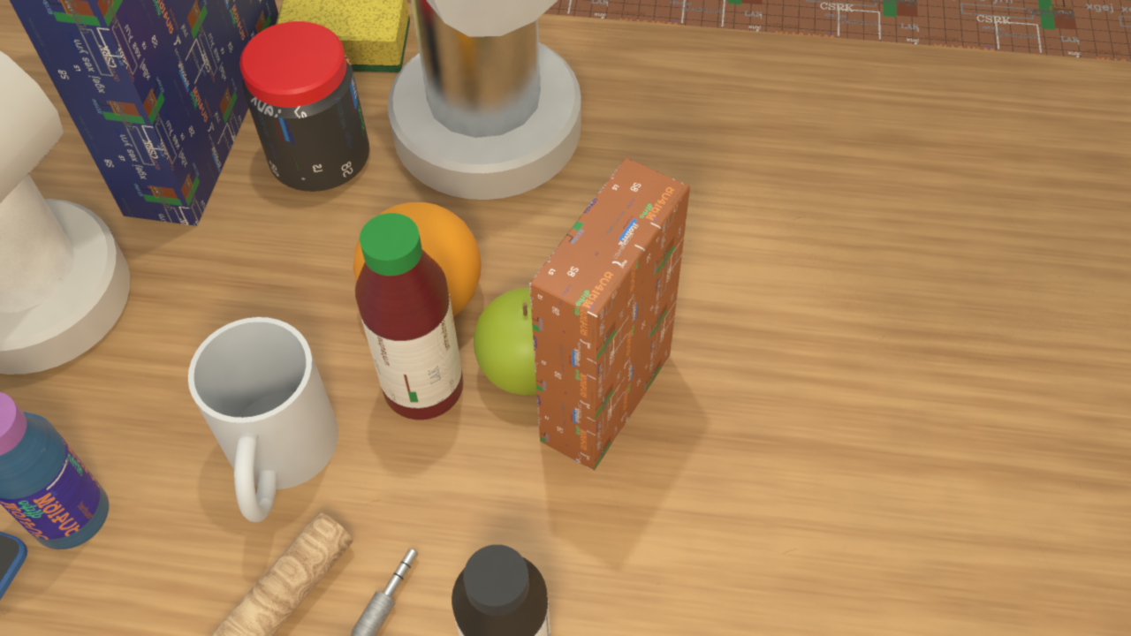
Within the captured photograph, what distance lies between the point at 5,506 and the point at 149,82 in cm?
25.3

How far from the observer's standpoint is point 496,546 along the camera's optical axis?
0.549m

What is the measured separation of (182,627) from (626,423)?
0.271 meters

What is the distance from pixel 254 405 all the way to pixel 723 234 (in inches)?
12.46

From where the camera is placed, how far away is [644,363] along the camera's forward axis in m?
0.666

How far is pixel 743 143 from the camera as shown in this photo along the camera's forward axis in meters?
0.812

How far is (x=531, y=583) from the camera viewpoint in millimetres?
555

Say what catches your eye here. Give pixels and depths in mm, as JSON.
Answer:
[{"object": "box", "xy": [607, 310], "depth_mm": 550}, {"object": "mug", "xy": [255, 385], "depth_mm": 688}]

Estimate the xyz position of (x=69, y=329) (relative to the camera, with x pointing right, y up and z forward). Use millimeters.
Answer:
(-297, -7, 699)

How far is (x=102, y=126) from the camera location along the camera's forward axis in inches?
27.75

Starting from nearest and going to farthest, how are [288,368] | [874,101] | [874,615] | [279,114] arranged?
[874,615] → [288,368] → [279,114] → [874,101]

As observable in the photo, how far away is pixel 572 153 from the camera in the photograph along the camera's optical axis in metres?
0.800

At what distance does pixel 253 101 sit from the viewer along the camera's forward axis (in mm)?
732

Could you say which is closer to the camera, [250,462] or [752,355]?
[250,462]

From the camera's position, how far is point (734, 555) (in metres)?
0.646

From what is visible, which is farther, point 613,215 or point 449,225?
point 449,225

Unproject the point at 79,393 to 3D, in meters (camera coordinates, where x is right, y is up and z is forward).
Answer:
(-0.294, -0.046, 0.708)

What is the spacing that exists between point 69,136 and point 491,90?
316 millimetres
